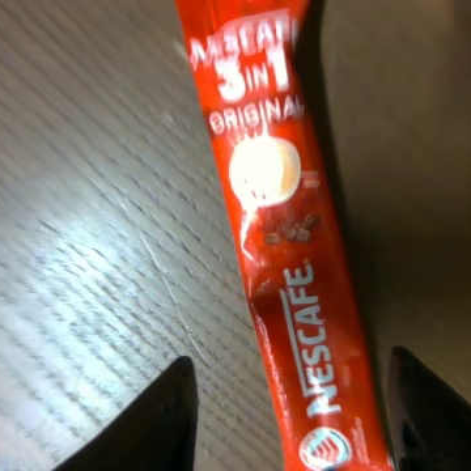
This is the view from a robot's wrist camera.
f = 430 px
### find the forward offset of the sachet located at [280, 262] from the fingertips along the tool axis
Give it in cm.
2.0 centimetres

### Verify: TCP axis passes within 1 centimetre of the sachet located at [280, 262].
no

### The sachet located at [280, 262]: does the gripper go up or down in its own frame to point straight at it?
up

